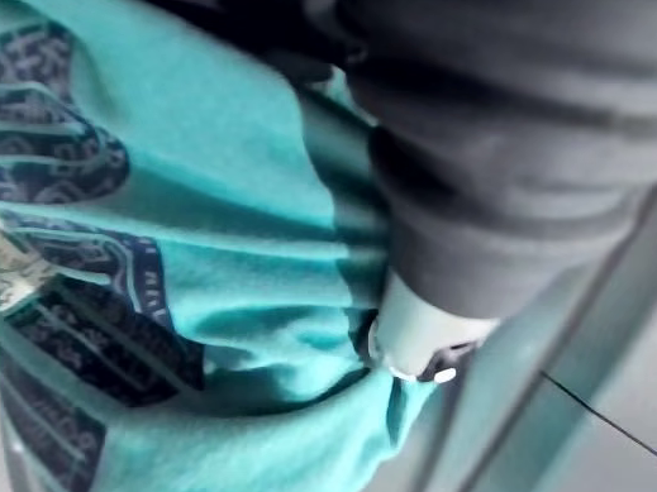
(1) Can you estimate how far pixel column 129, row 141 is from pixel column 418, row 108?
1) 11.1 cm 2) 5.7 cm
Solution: 2
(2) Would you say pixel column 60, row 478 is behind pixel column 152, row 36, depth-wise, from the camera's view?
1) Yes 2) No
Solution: 1
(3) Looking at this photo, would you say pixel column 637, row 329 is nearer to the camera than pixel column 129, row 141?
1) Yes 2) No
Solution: 2
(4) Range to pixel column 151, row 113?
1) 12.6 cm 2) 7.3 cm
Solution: 2
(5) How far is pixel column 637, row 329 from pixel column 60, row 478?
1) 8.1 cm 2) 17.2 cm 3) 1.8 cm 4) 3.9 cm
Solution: 2
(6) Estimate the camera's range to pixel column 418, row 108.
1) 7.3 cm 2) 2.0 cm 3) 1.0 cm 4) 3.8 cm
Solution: 1
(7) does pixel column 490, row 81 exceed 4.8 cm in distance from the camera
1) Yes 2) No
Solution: 1
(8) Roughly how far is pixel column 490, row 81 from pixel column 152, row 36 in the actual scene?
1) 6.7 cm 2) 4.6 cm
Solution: 1
